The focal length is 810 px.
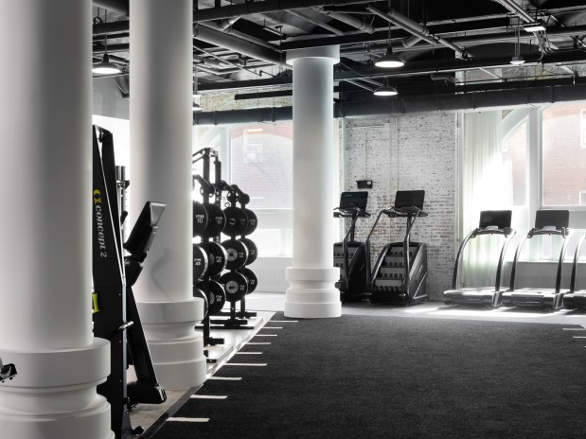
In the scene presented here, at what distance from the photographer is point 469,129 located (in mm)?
13691

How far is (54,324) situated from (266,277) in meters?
11.2

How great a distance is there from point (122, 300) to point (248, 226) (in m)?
4.93

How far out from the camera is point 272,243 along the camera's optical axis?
15.4 meters

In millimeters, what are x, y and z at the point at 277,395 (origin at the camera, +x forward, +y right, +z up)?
(5987, -113, -1282)

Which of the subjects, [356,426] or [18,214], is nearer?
[18,214]

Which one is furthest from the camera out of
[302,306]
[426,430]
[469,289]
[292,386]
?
[469,289]

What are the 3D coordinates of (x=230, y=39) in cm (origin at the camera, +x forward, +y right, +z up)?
(983, -76, 220)

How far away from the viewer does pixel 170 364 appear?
622 cm

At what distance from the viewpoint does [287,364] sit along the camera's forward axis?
727 centimetres

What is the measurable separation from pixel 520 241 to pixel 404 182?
2126 millimetres

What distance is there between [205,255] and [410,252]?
5.92 m

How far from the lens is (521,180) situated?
13.7 metres

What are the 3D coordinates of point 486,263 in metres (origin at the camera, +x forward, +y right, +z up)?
(13.55, 3.16, -0.71)

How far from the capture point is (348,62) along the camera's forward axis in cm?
1276

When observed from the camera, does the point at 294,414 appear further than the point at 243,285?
No

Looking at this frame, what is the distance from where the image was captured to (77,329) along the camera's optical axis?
3957 millimetres

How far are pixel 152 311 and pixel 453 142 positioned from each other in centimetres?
862

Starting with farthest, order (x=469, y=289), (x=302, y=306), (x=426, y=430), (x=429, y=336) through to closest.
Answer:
(x=469, y=289) > (x=302, y=306) > (x=429, y=336) > (x=426, y=430)

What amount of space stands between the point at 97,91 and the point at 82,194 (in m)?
10.1

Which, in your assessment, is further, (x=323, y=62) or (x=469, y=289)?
(x=469, y=289)

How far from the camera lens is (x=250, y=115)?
47.8ft

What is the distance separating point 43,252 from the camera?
3833 mm
